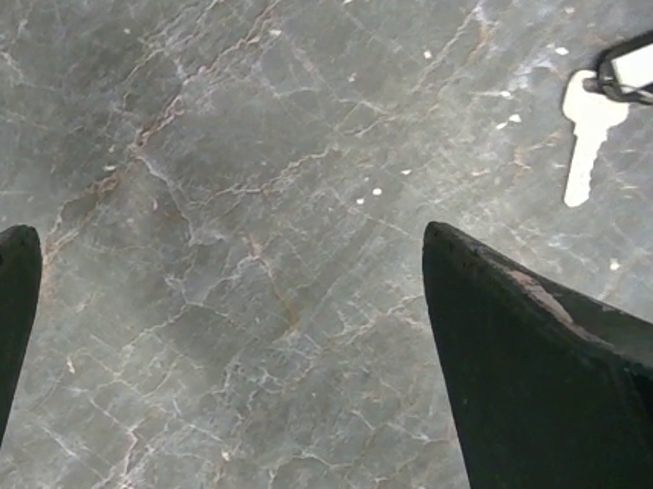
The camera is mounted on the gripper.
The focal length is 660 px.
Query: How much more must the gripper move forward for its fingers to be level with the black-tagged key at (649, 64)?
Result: 4 in ahead.
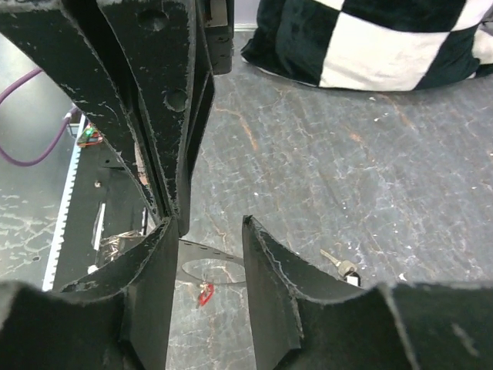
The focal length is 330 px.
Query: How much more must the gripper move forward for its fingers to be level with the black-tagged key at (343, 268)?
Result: 5 in ahead.
